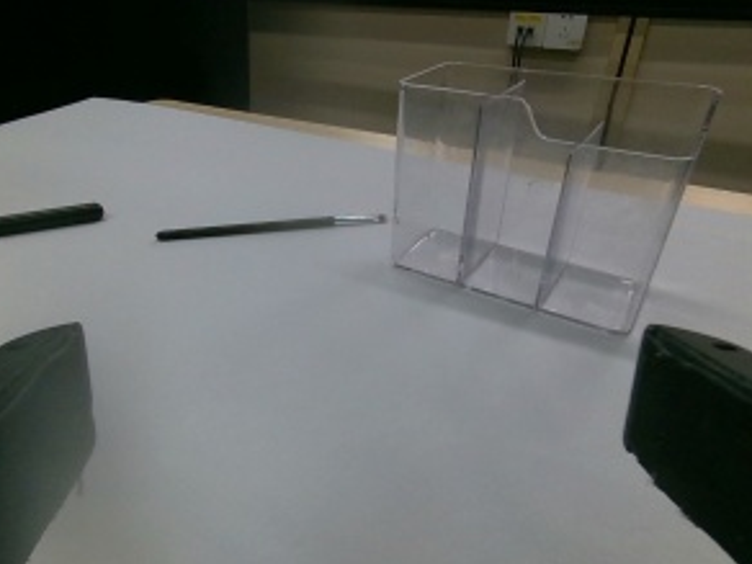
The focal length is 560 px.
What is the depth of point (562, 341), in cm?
25.9
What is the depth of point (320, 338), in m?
0.266
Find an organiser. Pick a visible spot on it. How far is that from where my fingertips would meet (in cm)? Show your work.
Where the fingertips would meet: at (352, 337), depth ≈ 11.2 cm
Organiser: at (547, 158), depth ≈ 23.9 cm
Ahead = object depth - fingertip depth = 23.9 - 11.2 = 12.7 cm
Right of the fingertips ≈ 9.4 cm
Down from the fingertips ≈ -7.0 cm
Straight-line distance = √(ahead² + right² + down²) = √(12.7² + 9.4² + (-7.0)²) = 17.3 cm
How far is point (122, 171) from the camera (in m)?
0.464
